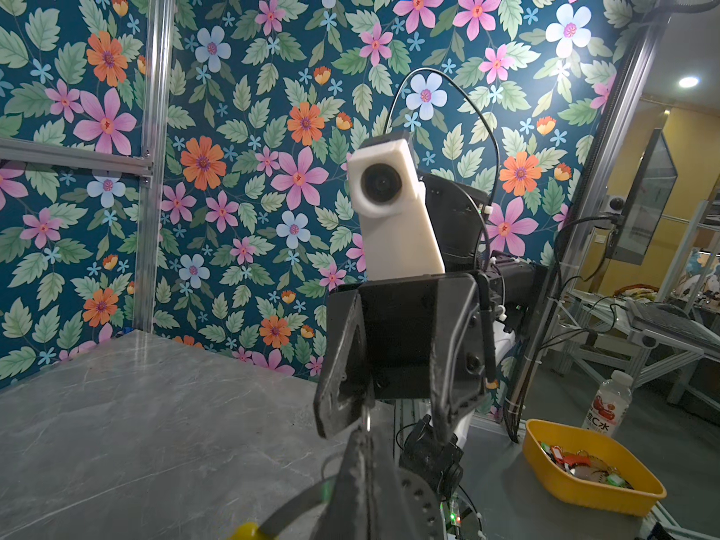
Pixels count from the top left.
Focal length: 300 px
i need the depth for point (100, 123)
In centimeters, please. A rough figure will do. Estimated at 65 centimeters.
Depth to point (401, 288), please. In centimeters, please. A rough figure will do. It's roughly 19 centimeters from the lens.
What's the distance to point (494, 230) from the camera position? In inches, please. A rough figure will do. It's roughly 28 inches from the lens.
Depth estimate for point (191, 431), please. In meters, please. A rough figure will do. Somewhere near 0.56 meters.
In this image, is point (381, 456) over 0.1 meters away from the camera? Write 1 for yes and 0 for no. 0
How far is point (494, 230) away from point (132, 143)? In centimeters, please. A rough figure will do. About 87 centimeters apart.
